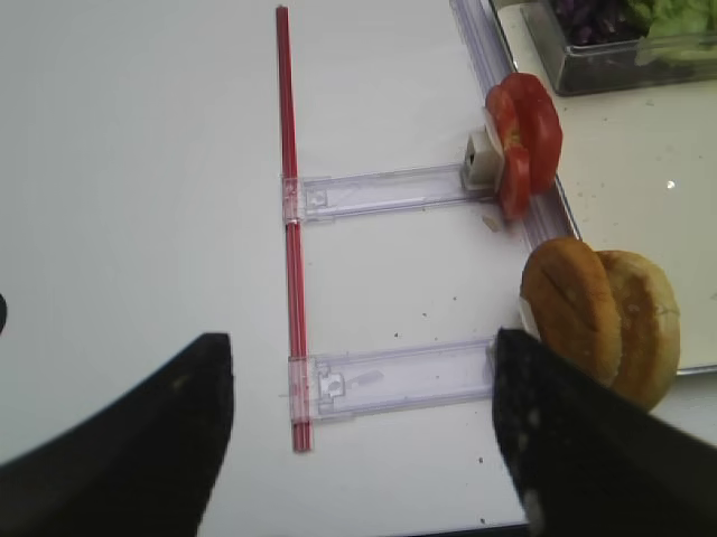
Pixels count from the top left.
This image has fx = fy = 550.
Judging by eye, the surface at x=263, y=56 is 48.5 cm from the camera.
The depth of the surface at x=462, y=352 is 33.6 cm.
The range from the camera to the surface at x=169, y=468 is 8.5 cm.
The depth of the surface at x=548, y=81 is 44.8 cm.
Measured from the camera, the surface at x=215, y=292 is 36.7 cm away.
The picture puts the surface at x=137, y=166 at a depth of 42.7 cm.
Judging by eye, the surface at x=303, y=267 is 37.3 cm from the camera.
Measured point to point, the surface at x=215, y=292 and the surface at x=137, y=166 are 13.4 cm apart.
